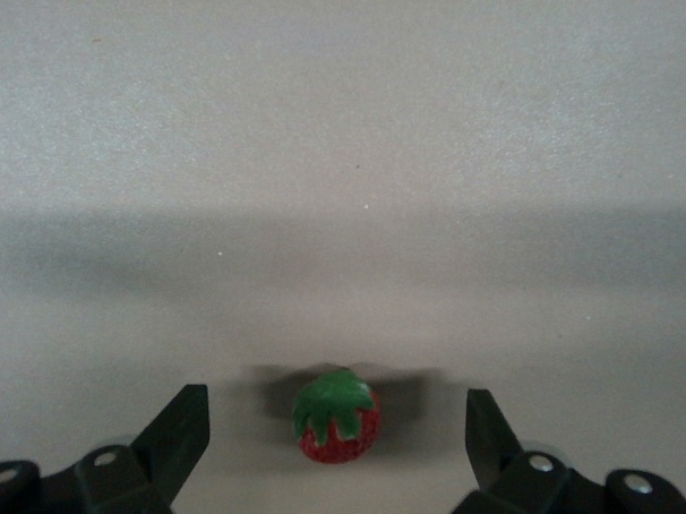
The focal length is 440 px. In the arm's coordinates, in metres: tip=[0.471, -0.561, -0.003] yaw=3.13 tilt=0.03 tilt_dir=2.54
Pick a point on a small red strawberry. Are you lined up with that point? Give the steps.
Small red strawberry: at (336, 427)
Where the gripper would land: (338, 412)
Error right in the image ≈ 0.001 m
Error up in the image ≈ 0.006 m (measured in the arm's xy plane; from this camera angle, the point appears below the landing spot)
Image right, in the arm's axes = (cos(yaw), sin(yaw)) = (cos(3.13), sin(3.13)) = (-1.000, 0.012)
Image up, in the arm's axes = (-sin(yaw), cos(yaw)) = (-0.012, -1.000)
Move = error right × image right + error up × image up = 0.001 × (-1.000, 0.012) + 0.006 × (-0.012, -1.000) = (-0.001, -0.006) m
Goal = tip + move = (0.471, -0.561) + (-0.001, -0.006) = (0.470, -0.567) m
Length of the move = √((-0.001)² + (-0.006)²) = 0.006 m
Lined up (within 0.02 m)? 0.006 < 0.02, so yes
